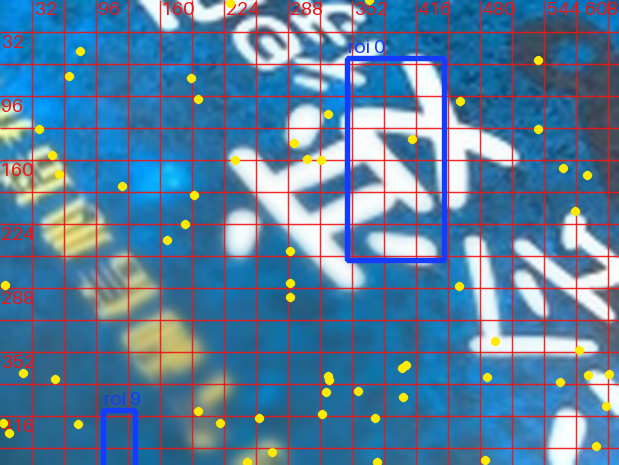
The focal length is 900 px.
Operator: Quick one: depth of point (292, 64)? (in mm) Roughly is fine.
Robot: It's 121 millimetres away.
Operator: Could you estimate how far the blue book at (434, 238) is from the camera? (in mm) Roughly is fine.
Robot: It's 104 millimetres away.
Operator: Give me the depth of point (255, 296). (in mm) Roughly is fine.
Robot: Roughly 97 millimetres.
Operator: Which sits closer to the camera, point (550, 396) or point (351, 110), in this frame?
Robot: Point (550, 396), by the look of it.
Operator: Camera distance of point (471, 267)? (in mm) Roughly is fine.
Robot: Roughly 102 millimetres.
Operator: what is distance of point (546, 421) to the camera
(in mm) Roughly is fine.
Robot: 92 millimetres from the camera.
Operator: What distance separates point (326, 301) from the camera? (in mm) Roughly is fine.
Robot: Approximately 97 millimetres.
